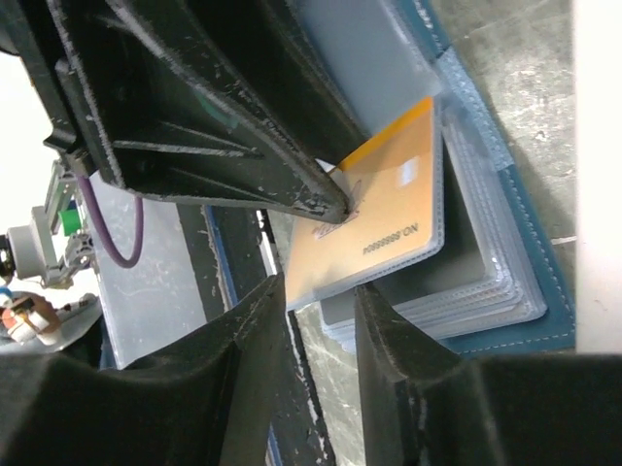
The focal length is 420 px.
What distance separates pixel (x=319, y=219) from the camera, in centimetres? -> about 15.5 centimetres
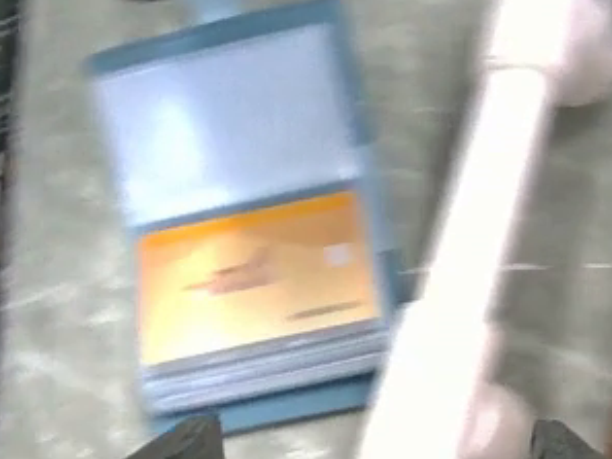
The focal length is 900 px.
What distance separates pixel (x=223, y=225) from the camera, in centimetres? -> about 34.6 centimetres
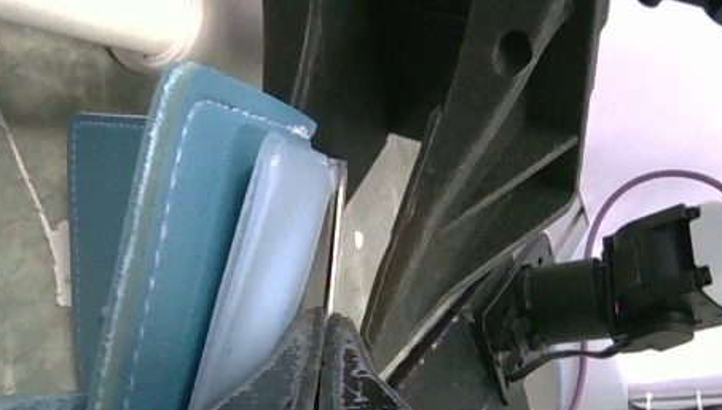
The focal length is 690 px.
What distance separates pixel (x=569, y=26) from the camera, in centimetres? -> about 16.0 centimetres
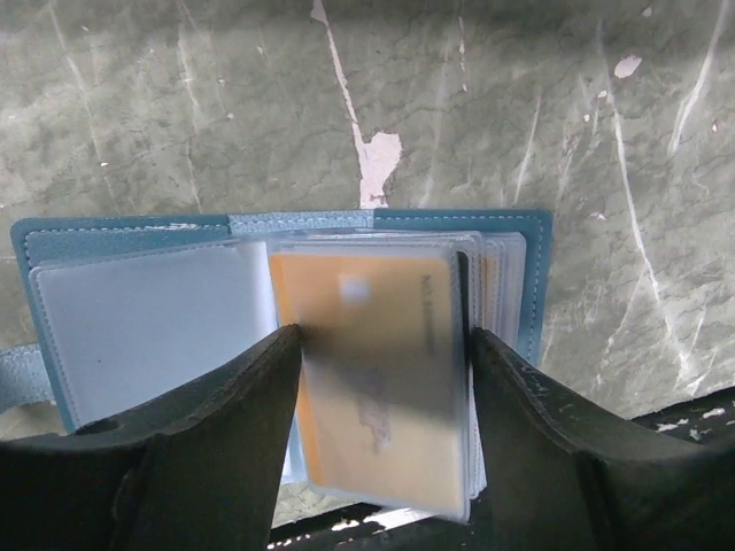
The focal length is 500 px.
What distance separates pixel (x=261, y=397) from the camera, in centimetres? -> about 10.4 centimetres
